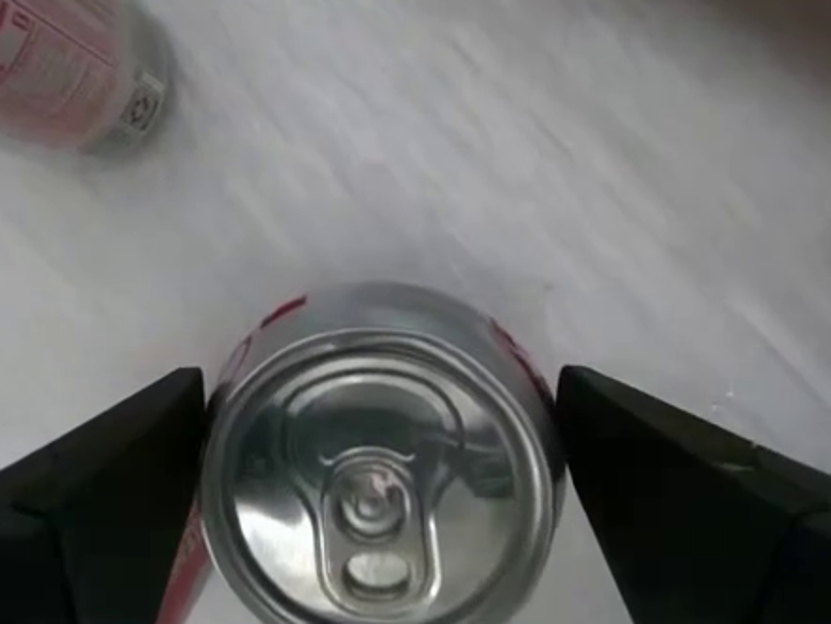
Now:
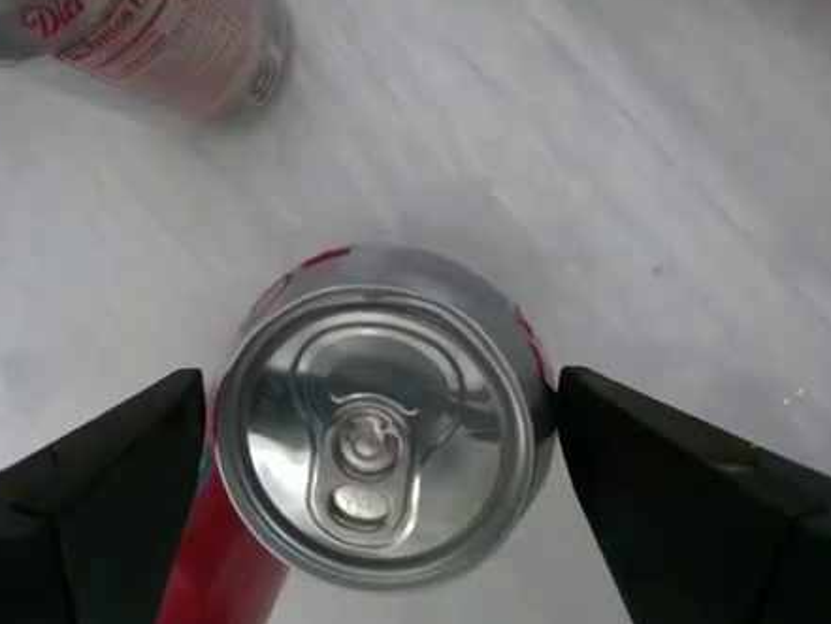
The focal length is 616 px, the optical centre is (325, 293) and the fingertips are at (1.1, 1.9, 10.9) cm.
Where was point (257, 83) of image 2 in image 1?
[135, 113]
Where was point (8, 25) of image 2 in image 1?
out of view
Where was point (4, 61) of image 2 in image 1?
out of view
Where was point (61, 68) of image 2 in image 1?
out of view
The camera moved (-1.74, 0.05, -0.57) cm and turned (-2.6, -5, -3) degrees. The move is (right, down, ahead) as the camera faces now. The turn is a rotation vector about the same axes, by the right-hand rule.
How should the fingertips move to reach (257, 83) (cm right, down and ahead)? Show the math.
In image 1: (135, 113)
Lens distortion: small
With the camera's turn undone = (135, 113) rotated by (2.6, 5, 3) degrees = (200, 78)
Shift in x = 200 - 257 = -57 px
Pixels from centre = 200 - 325 = -125 px
Depth = (focal length * move right - pixels from centre * move ahead) / shift = (616 * (-1.74) - (-125) * (-0.57)) / (-57) = (-1071.84 - 71.25) / (-57) = -1143.09 / (-57) = 20.1 cm
Right of the camera = (x - centre x) * depth / focal length = (257 - 325) * 20.1 / 616 = -2.2 cm
Down from the camera = (y - centre y) * depth / focal length = (83 - 293) * 20.1 / 616 = -6.9 cm
From the fingertips = (right, down, depth) - fingertips = (-2.2, -6.9, 20.1) - (1.1, 1.9, 10.9) = (-3.3, -8.8, 9.2) cm
Between the fingers? no
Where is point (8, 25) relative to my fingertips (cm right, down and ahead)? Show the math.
In image 1: out of view, so can't triangulate
Depth by eye ~ 11.2 cm
Right of the camera = (x - centre x) * depth / focal length = (8 - 325) * 11.2 / 616 = -5.8 cm
Down from the camera = (y - centre y) * depth / focal length = (25 - 293) * 11.2 / 616 = -4.9 cm
From the fingertips = (right, down, depth) - fingertips = (-5.8, -4.9, 11.2) - (1.1, 1.9, 10.9) = (-6.9, -6.8, 0.3) cm
Between the fingers? no
